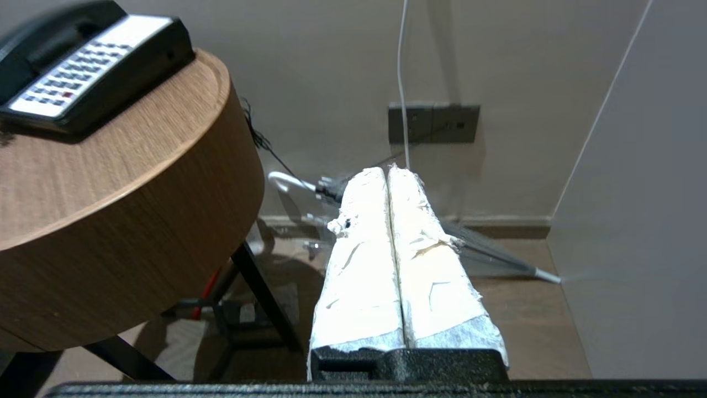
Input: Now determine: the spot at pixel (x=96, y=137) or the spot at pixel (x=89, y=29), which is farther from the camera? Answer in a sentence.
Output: Of the spot at pixel (x=96, y=137) and the spot at pixel (x=89, y=29), the one with the larger depth is the spot at pixel (x=89, y=29).
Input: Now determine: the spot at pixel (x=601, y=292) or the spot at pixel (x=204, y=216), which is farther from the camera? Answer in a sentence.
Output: Of the spot at pixel (x=601, y=292) and the spot at pixel (x=204, y=216), the one with the larger depth is the spot at pixel (x=601, y=292).
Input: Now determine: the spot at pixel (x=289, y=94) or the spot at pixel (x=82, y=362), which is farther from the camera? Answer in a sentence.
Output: Of the spot at pixel (x=289, y=94) and the spot at pixel (x=82, y=362), the one with the larger depth is the spot at pixel (x=82, y=362).
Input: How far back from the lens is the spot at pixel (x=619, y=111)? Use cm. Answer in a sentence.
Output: The spot at pixel (x=619, y=111) appears at a camera distance of 58.6cm.
